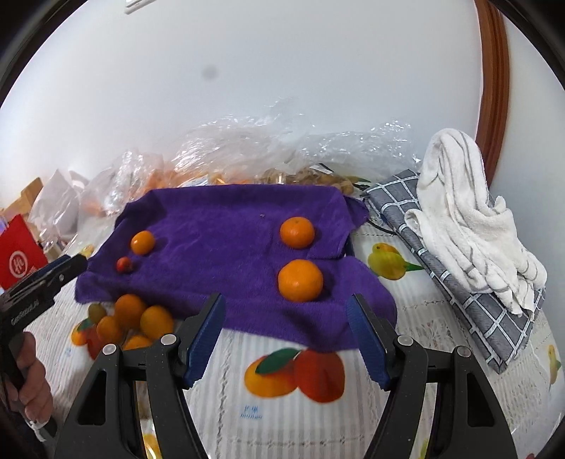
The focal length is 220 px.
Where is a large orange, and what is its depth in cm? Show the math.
Location: (301, 279)
Edge pixels: (278, 280), (323, 280)
Apparent size = 323 - 278 = 45 px
Physical size ≈ 4.1 cm
Distance = focal length × physical size / apparent size = 220 × 4.1 / 45 = 20.0 cm
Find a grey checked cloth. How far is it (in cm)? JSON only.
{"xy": [395, 191], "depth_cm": 29.2}
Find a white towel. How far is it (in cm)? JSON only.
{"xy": [471, 236], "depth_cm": 18.1}
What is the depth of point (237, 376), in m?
0.153
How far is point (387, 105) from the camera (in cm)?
33.3
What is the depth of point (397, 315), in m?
0.190
